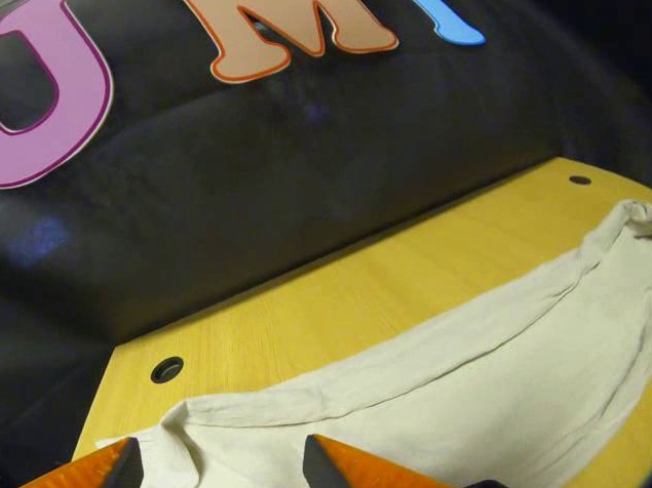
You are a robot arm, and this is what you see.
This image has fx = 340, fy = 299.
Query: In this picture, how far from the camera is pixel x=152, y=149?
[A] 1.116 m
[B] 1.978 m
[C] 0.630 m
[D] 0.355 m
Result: [D]
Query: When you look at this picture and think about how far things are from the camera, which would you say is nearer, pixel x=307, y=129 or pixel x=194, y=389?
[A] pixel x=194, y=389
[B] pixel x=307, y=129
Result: [A]
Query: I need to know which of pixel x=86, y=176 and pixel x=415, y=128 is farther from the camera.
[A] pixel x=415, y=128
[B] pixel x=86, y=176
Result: [A]
